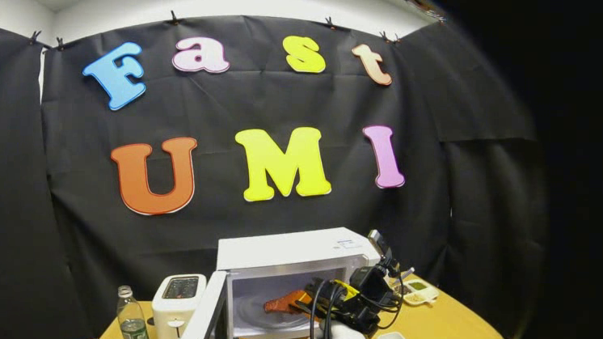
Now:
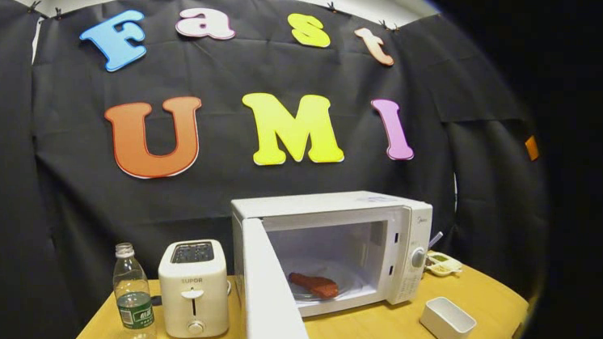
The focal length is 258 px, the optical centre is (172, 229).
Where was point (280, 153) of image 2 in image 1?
[269, 189]
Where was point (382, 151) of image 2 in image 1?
[371, 181]
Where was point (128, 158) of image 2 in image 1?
[133, 197]
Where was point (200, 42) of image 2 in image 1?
[196, 77]
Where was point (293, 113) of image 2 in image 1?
[283, 148]
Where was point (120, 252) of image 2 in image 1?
[121, 293]
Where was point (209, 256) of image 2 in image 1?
[194, 291]
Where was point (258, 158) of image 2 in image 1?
[248, 195]
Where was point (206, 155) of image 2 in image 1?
[201, 193]
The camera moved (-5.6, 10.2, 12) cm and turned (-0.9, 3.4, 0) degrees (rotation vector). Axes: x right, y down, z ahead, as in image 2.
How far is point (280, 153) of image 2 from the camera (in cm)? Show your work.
Match in image 1: (269, 189)
Lens distortion: too large to triangulate
Depth ~ 76.0 cm
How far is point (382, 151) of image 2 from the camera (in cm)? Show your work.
Match in image 1: (371, 181)
Lens distortion: too large to triangulate
Depth ~ 69.9 cm
